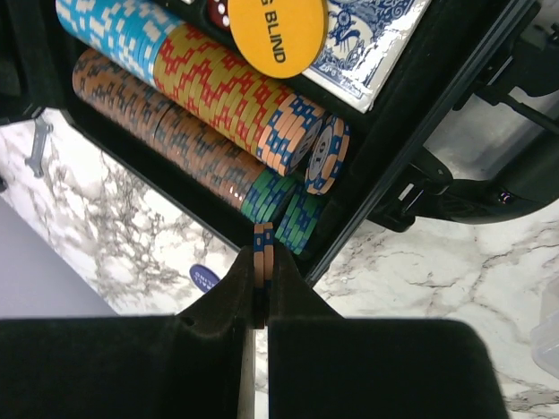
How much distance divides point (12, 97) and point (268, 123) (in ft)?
0.617

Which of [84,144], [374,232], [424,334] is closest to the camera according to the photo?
[424,334]

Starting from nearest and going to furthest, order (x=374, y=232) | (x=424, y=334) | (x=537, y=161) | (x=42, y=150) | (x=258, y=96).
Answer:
1. (x=424, y=334)
2. (x=537, y=161)
3. (x=258, y=96)
4. (x=374, y=232)
5. (x=42, y=150)

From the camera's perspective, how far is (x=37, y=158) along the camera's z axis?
0.454 m

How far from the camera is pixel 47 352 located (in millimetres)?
32

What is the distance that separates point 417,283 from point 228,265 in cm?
18.3

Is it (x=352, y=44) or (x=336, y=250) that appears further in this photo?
(x=336, y=250)

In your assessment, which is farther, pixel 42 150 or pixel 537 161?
pixel 42 150

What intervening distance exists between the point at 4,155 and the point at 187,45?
504mm

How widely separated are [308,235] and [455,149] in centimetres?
8.3

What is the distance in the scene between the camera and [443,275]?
0.212 meters

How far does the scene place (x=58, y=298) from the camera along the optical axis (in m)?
0.696

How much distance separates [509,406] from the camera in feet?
0.809

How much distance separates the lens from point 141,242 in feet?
1.406

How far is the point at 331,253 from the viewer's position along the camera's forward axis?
17.6cm

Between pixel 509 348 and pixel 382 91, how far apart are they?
0.184m

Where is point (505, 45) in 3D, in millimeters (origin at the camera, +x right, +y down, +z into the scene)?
(62, -45, 94)

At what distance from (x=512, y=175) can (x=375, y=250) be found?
4.10 inches

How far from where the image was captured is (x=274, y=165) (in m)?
0.169

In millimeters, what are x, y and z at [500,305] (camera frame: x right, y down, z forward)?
(129, 56, 202)

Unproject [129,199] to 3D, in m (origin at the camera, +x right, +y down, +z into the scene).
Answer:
(-0.162, -0.011, 0.380)

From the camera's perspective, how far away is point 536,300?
0.188 meters
